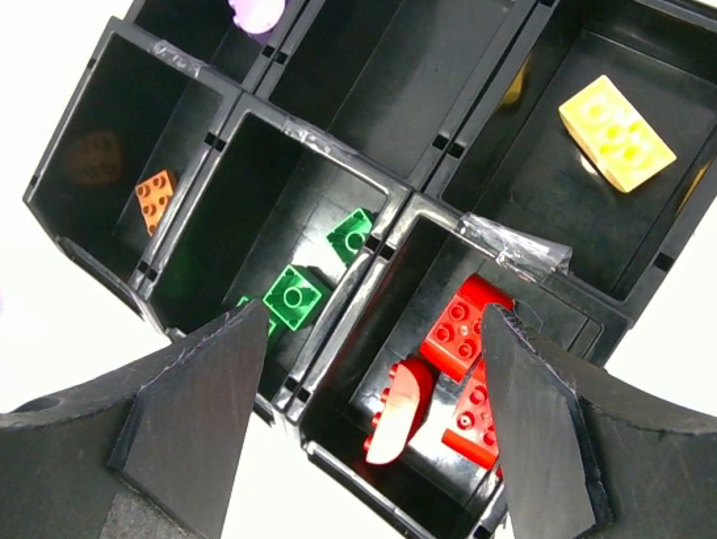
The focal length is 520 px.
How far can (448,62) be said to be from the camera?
0.34 metres

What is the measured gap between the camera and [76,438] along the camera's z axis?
0.211 feet

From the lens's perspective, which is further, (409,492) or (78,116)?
(78,116)

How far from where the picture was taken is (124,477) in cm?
7.5

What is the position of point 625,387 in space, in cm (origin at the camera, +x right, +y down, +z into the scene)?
(4.5, 2.0, 8.5)

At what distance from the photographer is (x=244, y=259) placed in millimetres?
382

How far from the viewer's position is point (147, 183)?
40.4 cm

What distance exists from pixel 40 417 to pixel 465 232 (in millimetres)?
206

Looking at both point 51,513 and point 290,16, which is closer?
point 51,513

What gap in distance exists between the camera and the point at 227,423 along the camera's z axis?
12.0cm

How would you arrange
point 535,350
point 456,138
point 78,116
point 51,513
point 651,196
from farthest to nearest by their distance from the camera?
point 78,116 > point 651,196 > point 456,138 > point 535,350 > point 51,513

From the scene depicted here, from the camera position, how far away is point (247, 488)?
377 millimetres

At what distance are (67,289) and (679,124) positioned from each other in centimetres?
47.3

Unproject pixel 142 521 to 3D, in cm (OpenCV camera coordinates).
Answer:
(-3.3, 3.8, 8.2)

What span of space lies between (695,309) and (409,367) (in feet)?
0.56

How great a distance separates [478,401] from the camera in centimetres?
28.2

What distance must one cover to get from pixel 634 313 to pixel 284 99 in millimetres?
226

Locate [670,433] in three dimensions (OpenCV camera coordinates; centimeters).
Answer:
(3.0, 1.6, 4.7)

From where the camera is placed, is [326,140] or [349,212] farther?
[349,212]

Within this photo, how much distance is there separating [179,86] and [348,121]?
0.14 metres

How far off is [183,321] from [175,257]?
6.1 cm

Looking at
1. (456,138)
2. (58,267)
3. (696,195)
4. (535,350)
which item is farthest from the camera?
(58,267)

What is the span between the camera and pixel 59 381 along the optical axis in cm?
44.2
